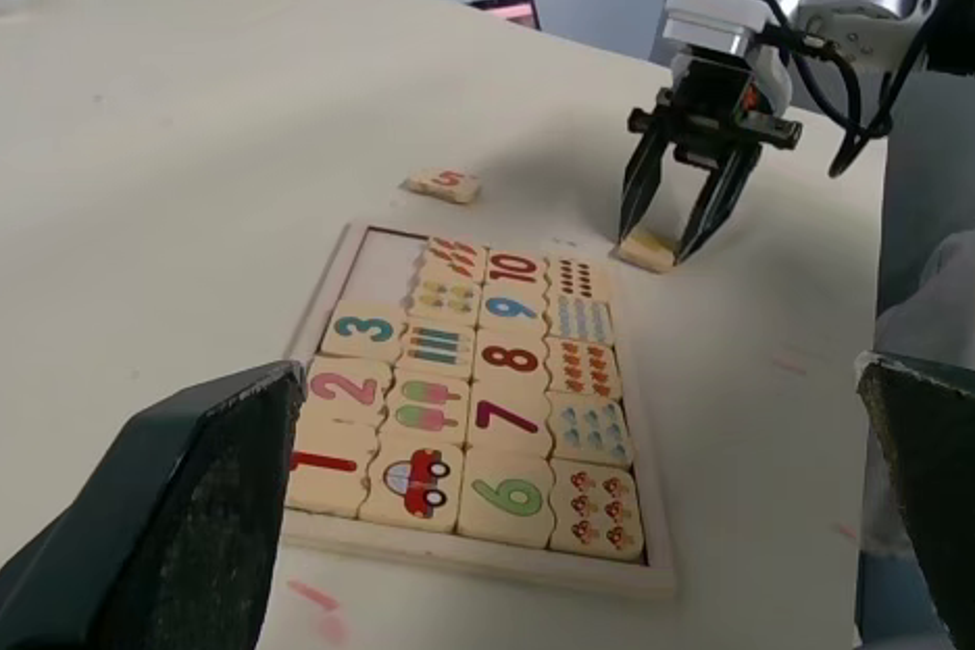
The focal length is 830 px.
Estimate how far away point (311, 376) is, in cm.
27.6
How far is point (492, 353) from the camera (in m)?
0.310
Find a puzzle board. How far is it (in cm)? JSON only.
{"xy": [471, 436], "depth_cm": 26.6}
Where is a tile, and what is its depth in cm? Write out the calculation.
Pixel: (503, 496)
Edge pixels: (461, 491), (549, 504)
Apparent span = sqrt((549 - 461)^2 + (504 - 491)^2) = 89 px
Actual span ≈ 2.7 cm
Depth = focal length * actual span / apparent span = 830 * 2.7 / 89 = 25.2 cm
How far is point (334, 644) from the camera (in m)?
0.195
